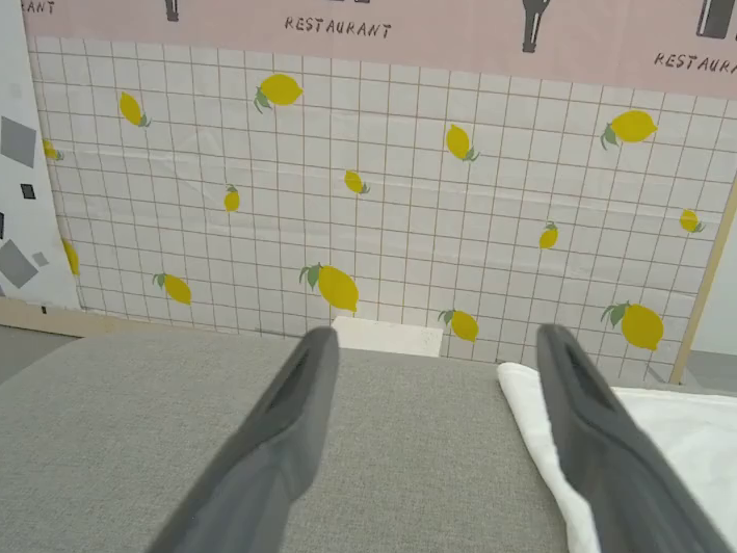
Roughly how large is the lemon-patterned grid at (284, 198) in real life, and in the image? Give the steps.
Physical size ≈ 125.2 cm
Edge pixels: (51, 173), (711, 245)
Size in the image = √((711 − 51)² + (245 − 173)²) = 664 px
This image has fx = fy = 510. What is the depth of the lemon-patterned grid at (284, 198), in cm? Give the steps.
Distance = focal length × physical size / size in the image = 510 × 125.2 / 664 = 96.2 cm
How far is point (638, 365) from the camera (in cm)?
101.5
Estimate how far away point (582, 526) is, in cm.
29.6
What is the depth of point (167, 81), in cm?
88.9
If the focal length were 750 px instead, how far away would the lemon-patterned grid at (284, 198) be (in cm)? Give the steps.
Distance = focal length × physical size / size in the image = 750 × 125.2 / 664 = 141.4 cm
